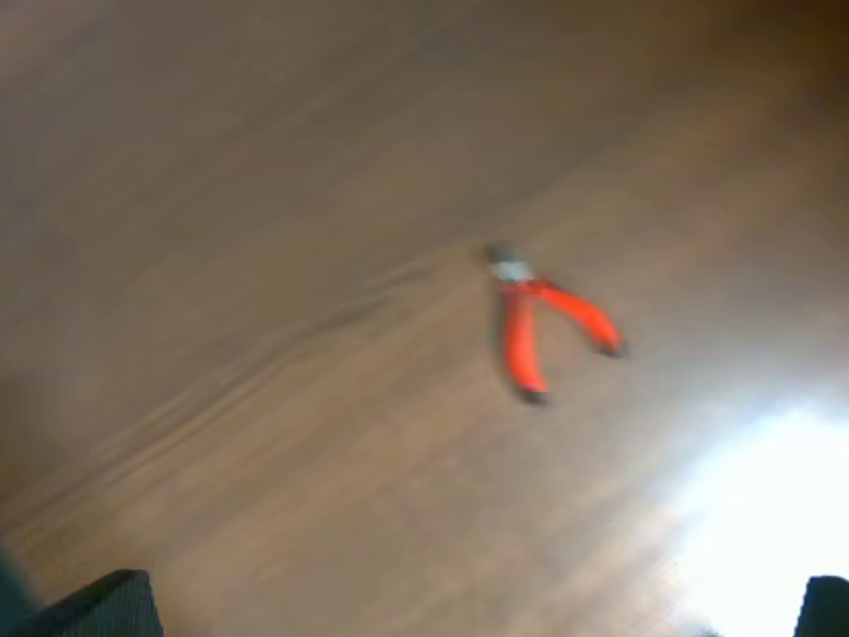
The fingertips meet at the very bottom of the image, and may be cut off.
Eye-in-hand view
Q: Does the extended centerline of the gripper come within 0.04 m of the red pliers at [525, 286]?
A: No.
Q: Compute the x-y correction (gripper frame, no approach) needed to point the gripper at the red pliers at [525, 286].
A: Right: 0.031 m; down: 0.067 m.
